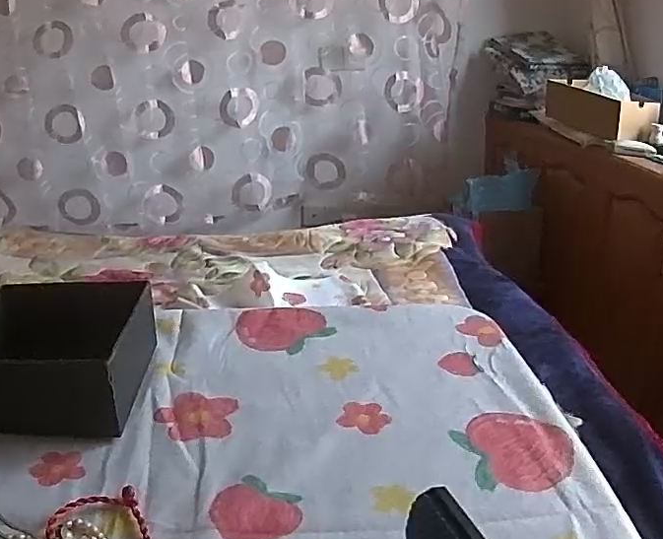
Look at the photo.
Query: Give me the depth of pixel x=114, y=155.
Result: 2.112 metres
Query: How far is the strawberry-print sheet at x=362, y=451 from where the picture was taken?
Result: 0.358 metres
Query: How far does the strawberry-print sheet at x=362, y=451 sit from pixel x=321, y=359?
Result: 0.115 metres
Query: Determine the distance from pixel x=327, y=452 to pixel x=262, y=104.
Result: 1.962 metres
Query: What's the distance between pixel x=47, y=391 and pixel x=608, y=18?
Result: 2.212 metres
